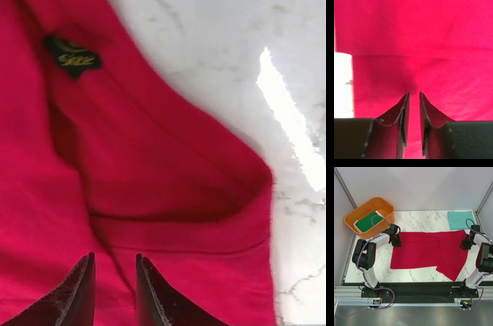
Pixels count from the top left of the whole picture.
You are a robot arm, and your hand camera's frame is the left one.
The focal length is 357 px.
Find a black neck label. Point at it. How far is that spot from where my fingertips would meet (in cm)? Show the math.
Where the fingertips would meet: at (114, 265), depth ≈ 14.9 cm
Black neck label: at (73, 58), depth ≈ 11.9 cm
Ahead = object depth − fingertip depth = 11.9 − 14.9 = -3.0 cm
Right of the fingertips ≈ -1.3 cm
Down from the fingertips ≈ -7.4 cm
Straight-line distance = √(ahead² + right² + down²) = √((-3.0)² + (-1.3)² + (-7.4)²) = 8.1 cm
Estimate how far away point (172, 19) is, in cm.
11.2
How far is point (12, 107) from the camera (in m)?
0.13
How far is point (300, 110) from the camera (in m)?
0.12
